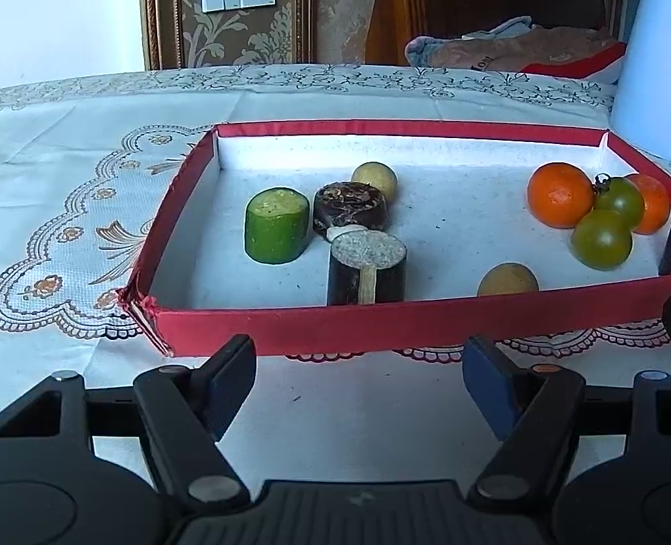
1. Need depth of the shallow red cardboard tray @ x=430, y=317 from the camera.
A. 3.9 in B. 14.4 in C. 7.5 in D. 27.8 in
C. 7.5 in
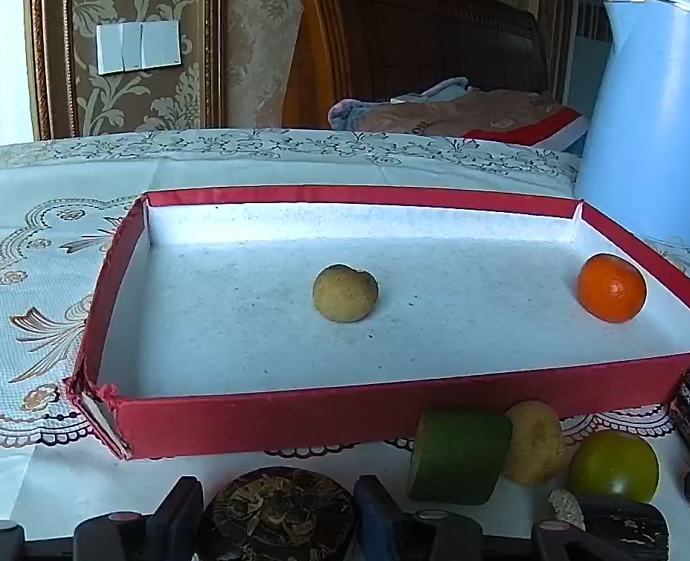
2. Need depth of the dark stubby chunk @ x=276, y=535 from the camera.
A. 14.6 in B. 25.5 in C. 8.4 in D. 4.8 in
D. 4.8 in
